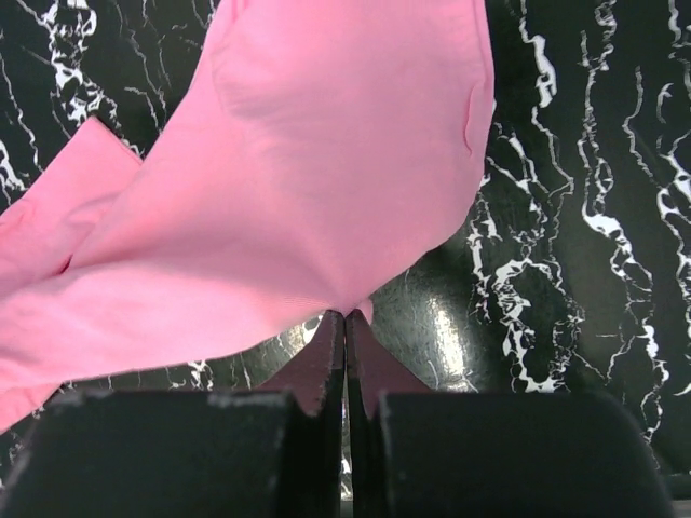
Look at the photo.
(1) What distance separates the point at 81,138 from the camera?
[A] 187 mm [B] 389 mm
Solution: B
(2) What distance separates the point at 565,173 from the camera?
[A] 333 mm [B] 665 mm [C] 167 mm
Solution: A
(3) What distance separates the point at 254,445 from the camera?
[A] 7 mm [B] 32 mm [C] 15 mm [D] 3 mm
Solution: B
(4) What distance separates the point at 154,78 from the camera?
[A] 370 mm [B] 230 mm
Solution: A
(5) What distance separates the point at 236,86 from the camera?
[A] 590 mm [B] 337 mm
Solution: B
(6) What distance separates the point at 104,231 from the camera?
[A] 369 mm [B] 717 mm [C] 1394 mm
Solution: A
